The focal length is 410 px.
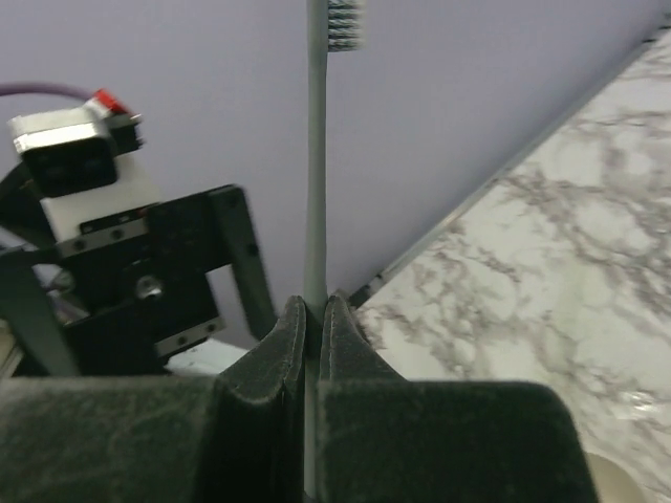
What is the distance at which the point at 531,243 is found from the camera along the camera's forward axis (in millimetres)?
574

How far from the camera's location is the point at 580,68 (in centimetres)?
70.2

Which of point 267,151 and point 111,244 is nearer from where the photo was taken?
point 111,244

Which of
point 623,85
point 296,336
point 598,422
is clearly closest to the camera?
point 296,336

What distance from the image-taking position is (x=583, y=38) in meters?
0.678

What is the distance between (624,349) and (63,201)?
1.645ft

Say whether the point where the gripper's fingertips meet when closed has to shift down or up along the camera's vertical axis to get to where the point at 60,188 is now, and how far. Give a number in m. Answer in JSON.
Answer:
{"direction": "up", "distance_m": 0.054}

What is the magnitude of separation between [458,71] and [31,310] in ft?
2.138

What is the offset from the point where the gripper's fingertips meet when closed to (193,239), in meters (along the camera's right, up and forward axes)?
(-0.084, 0.029, 0.104)

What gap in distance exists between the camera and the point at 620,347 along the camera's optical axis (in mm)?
422

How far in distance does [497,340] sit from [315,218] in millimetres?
453

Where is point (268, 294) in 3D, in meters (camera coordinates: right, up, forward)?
(-0.041, -0.024, 0.245)

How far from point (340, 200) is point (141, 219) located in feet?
1.610

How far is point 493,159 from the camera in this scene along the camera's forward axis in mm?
744

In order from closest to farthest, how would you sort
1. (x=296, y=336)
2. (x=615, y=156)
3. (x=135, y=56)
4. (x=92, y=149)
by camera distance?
(x=296, y=336)
(x=92, y=149)
(x=135, y=56)
(x=615, y=156)

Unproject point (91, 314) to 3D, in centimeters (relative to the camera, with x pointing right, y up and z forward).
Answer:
(-13.8, -3.4, 22.8)

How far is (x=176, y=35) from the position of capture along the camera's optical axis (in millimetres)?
524

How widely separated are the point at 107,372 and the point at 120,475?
226 millimetres

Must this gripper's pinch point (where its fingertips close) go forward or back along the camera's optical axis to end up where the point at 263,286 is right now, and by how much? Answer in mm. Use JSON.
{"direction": "forward", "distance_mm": 97}

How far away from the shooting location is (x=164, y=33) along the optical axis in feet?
1.701

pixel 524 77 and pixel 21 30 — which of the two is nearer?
pixel 21 30

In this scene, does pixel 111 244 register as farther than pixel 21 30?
No

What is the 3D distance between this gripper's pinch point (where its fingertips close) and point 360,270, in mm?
643

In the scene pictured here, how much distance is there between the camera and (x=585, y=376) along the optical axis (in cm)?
42.7

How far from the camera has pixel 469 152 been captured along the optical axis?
2.379 ft

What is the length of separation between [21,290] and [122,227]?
57mm

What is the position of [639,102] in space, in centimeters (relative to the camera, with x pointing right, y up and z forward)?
(44.4, 22.5, 60.0)
